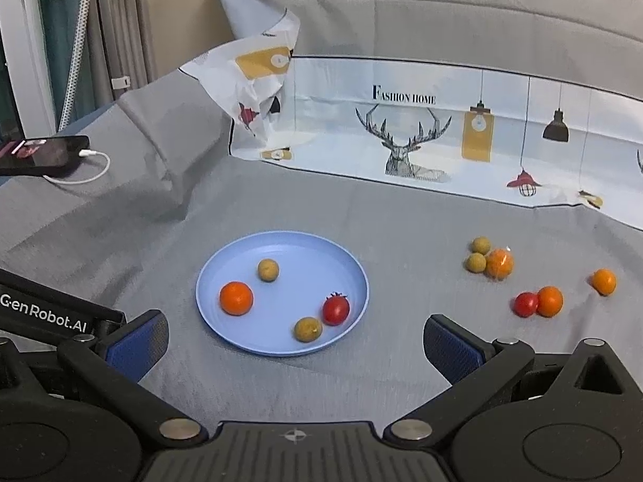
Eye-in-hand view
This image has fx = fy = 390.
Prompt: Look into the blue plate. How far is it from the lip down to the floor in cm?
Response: 2 cm.

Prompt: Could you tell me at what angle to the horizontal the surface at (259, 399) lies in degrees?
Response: 0°.

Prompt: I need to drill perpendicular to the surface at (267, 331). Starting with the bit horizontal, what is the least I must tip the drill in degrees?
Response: 88°.

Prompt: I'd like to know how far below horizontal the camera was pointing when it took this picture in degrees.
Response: 39°.

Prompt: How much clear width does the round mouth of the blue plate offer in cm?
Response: 18 cm.

